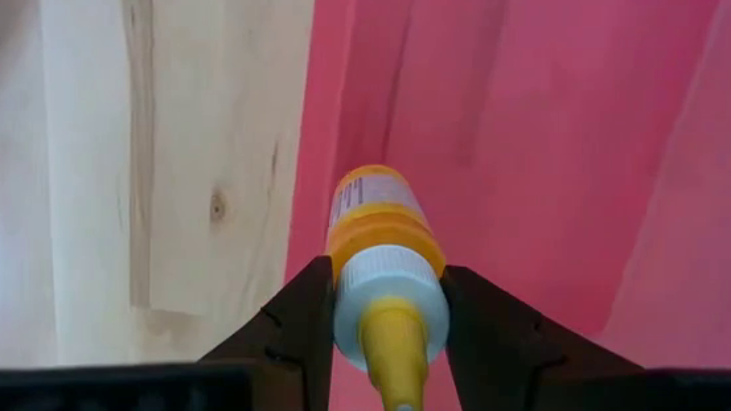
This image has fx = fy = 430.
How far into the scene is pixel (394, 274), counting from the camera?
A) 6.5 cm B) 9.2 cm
B
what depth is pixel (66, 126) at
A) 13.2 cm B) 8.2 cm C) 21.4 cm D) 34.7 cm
C
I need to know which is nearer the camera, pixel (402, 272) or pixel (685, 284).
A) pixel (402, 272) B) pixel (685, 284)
A
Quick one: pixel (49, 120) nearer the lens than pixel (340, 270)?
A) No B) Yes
A
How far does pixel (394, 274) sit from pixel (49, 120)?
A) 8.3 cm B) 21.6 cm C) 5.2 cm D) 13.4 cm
B
